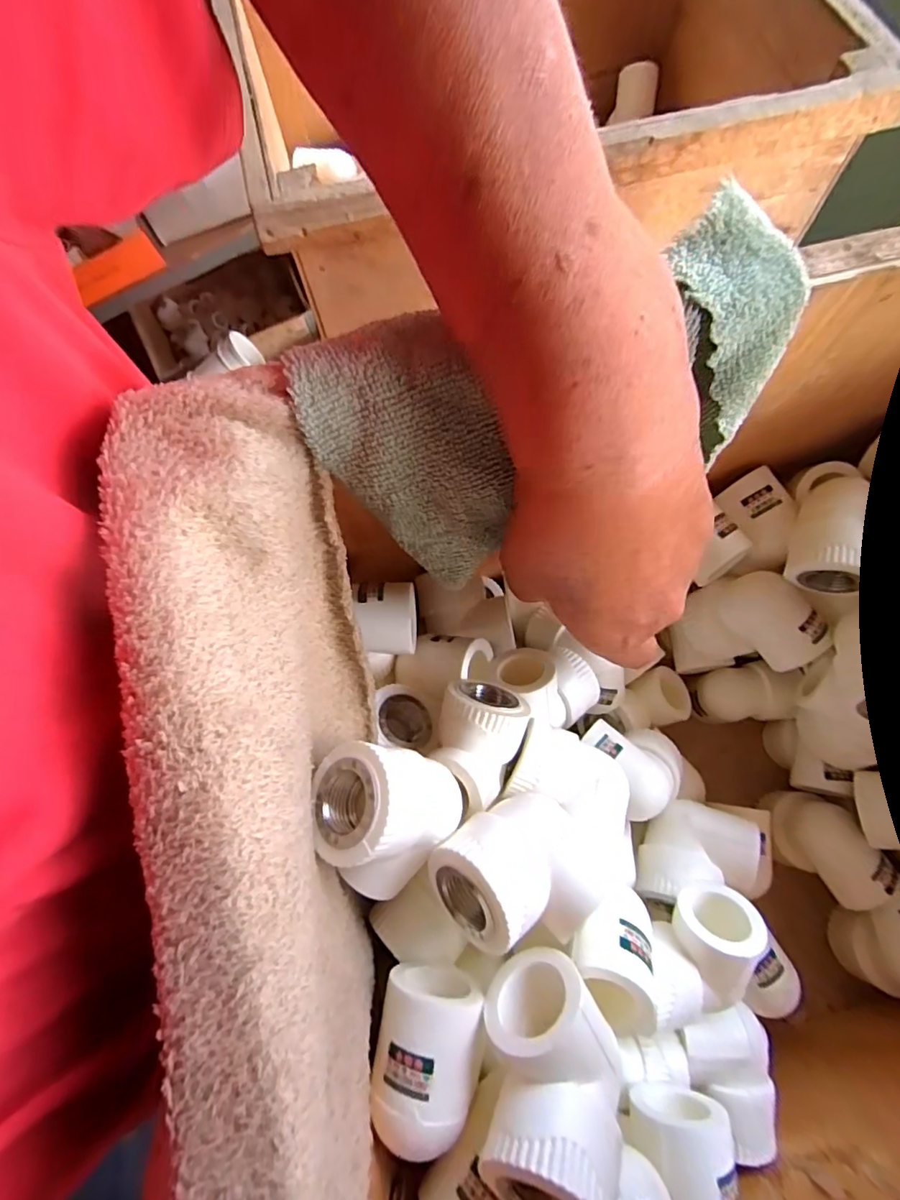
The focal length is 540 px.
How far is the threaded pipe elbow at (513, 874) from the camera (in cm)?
20.0
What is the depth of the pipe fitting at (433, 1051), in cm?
19.0
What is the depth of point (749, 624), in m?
0.299
